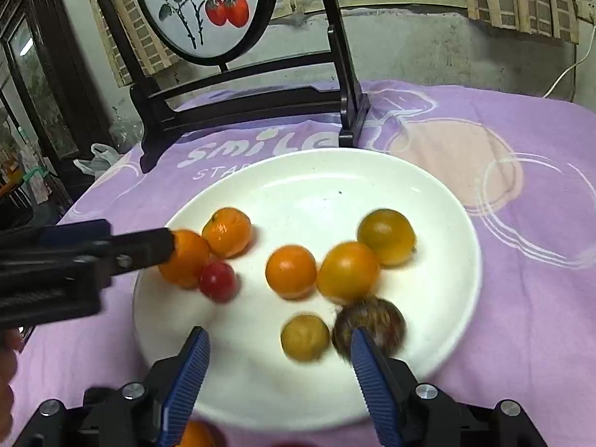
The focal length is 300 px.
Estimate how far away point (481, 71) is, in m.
0.66
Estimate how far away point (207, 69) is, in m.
1.00
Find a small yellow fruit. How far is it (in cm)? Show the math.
Location: (305, 336)
Opposite edges: (280, 337), (330, 337)
Size in the image = 330 - 280 = 50 px
Actual size ~ 2.9 cm
Depth = focal length * actual size / size in the image = 300 * 2.9 / 50 = 17.4 cm
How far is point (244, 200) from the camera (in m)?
0.30
